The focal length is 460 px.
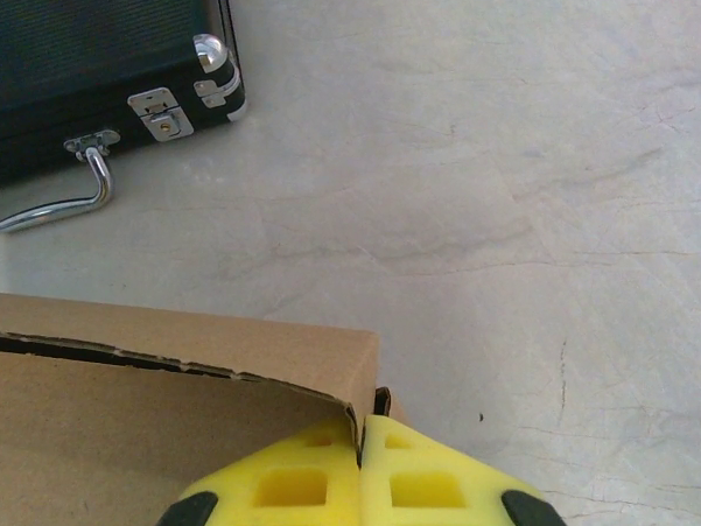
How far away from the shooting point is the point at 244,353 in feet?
0.261

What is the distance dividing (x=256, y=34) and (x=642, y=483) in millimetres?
387

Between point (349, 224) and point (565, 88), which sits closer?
point (349, 224)

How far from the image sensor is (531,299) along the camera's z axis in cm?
24.8

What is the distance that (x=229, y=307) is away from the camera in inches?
10.58

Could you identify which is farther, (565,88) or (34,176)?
(34,176)

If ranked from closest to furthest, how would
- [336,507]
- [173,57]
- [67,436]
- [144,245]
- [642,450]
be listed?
[336,507] → [67,436] → [642,450] → [173,57] → [144,245]

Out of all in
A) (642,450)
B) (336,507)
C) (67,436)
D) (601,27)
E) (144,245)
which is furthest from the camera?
(601,27)

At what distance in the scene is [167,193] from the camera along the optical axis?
31.0cm

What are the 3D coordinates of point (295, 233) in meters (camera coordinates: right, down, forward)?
(-0.034, -0.018, 0.284)

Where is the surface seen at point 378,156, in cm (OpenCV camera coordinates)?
(1.8, -6.9, 30.1)

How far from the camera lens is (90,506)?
4.74 inches

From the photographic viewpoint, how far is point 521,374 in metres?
0.232

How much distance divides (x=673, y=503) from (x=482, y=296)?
4.92 inches

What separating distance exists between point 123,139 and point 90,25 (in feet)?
0.234

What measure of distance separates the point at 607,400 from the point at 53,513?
229 millimetres

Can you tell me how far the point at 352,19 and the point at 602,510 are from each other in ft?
1.177

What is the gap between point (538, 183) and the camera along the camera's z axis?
0.911 ft

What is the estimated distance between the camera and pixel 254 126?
32.6cm

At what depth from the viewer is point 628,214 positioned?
0.859 ft

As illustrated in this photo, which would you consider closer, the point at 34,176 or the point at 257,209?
the point at 257,209

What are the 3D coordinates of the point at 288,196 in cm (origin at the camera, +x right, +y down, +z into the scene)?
(-4.0, -4.3, 29.7)
